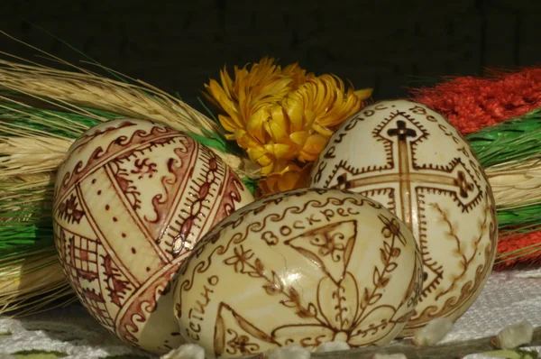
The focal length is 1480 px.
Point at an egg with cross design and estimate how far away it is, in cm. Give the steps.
Location: (421, 197)
Edges: (367, 106), (479, 292)
Size in the image = √((479 - 367)² + (292 - 106)²) = 217 px
True size ≈ 5.0 cm
Depth = focal length × true size / size in the image = 1480 × 5.0 / 217 = 34.1 cm
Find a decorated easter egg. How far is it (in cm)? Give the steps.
Location: (136, 222)
Edges: (118, 335), (154, 123)
Size in the image = √((154 - 118)² + (335 - 123)²) = 215 px
True size ≈ 4.9 cm
Depth = focal length × true size / size in the image = 1480 × 4.9 / 215 = 33.7 cm
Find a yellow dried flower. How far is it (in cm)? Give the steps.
Location: (282, 117)
Edges: (206, 96), (358, 110)
Size in the image = √((358 - 206)² + (110 - 96)²) = 153 px
True size ≈ 3.9 cm
Depth = focal length × true size / size in the image = 1480 × 3.9 / 153 = 37.7 cm
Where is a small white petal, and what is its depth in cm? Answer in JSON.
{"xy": [433, 331], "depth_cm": 30.8}
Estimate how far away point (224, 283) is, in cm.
30.7
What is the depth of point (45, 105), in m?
0.397
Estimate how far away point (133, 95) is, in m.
0.400
